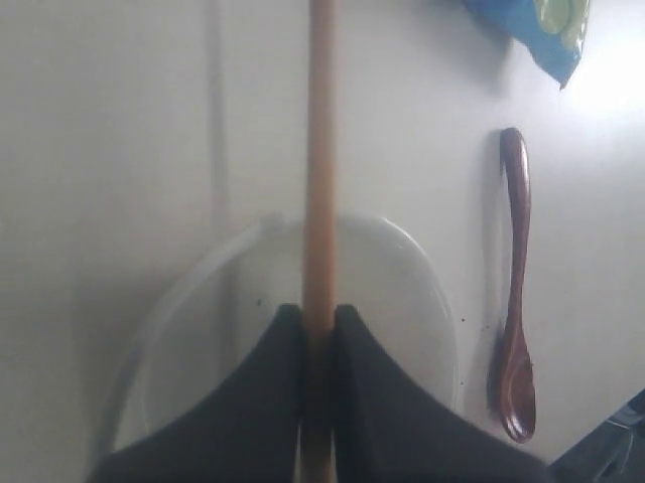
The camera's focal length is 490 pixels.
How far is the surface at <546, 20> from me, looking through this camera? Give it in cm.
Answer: 26.0 centimetres
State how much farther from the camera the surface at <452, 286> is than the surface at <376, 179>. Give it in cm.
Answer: 3.7 centimetres
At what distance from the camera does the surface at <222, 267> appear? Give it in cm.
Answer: 18.3 centimetres
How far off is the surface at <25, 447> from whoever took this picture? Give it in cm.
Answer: 14.8 centimetres
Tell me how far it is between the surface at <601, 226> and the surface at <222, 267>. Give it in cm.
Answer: 31.6 centimetres
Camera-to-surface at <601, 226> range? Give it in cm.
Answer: 37.8 centimetres
